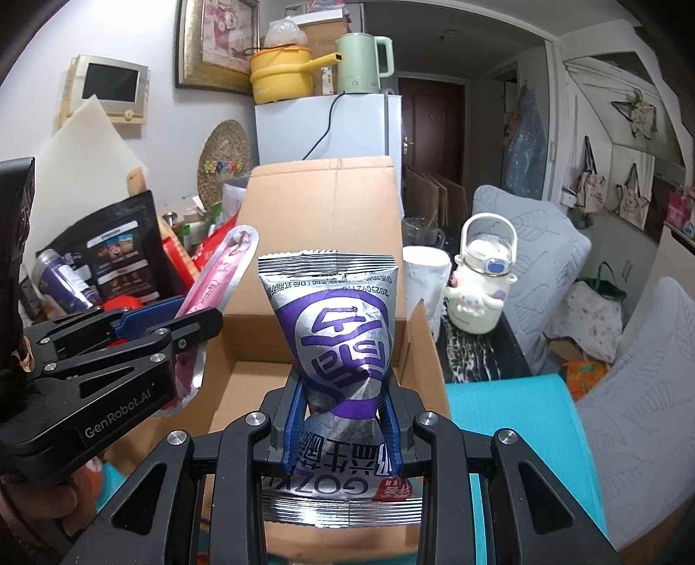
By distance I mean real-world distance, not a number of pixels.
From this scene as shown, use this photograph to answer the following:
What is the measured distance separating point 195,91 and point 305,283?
82.8 centimetres

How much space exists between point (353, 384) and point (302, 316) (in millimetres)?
31

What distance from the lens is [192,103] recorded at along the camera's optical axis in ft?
1.726

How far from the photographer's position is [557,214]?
1.446ft

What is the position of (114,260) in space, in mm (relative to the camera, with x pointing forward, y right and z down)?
(258, -300, -48)

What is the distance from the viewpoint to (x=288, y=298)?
10.5cm

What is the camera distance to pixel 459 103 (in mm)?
2633

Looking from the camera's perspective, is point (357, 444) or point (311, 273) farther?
point (311, 273)

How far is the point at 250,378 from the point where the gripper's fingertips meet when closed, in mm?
252

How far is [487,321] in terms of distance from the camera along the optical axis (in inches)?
15.00

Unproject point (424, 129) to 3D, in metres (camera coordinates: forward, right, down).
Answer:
(2.992, 1.120, -2.268)

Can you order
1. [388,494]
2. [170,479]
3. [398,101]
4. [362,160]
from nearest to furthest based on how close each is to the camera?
[170,479] < [388,494] < [362,160] < [398,101]

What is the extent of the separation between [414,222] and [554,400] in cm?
46.1

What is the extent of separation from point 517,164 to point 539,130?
1.118 ft

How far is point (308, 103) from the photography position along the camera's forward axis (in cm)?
72.0

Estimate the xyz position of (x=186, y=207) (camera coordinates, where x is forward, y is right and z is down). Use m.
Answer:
(0.628, -0.430, -0.250)

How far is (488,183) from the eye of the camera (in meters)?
2.537

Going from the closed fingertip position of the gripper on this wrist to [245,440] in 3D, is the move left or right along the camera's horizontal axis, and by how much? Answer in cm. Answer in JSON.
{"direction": "left", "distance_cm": 2.9}

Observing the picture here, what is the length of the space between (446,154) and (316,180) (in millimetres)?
3583

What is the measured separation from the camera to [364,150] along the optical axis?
2.623 feet

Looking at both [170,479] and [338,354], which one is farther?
[338,354]

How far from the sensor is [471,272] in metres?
0.370

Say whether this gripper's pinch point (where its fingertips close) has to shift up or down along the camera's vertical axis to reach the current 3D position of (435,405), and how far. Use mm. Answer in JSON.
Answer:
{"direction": "down", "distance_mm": 48}

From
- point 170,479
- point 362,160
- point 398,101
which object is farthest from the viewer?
point 398,101

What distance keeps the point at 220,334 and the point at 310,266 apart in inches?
10.08

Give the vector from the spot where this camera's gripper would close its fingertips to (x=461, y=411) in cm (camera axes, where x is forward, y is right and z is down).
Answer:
(15.4, 14.5, 10.4)

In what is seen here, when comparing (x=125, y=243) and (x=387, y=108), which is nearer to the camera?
(x=125, y=243)
